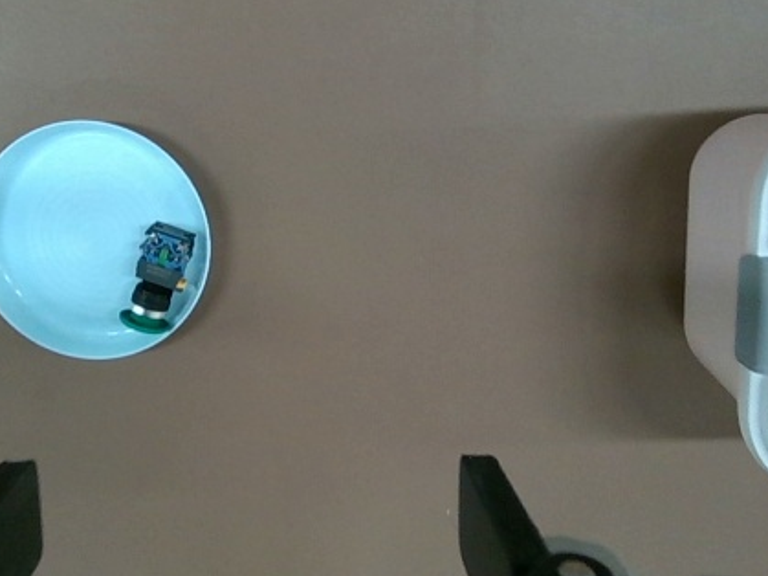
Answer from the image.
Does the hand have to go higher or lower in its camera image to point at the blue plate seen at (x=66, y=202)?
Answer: Move the hand up.
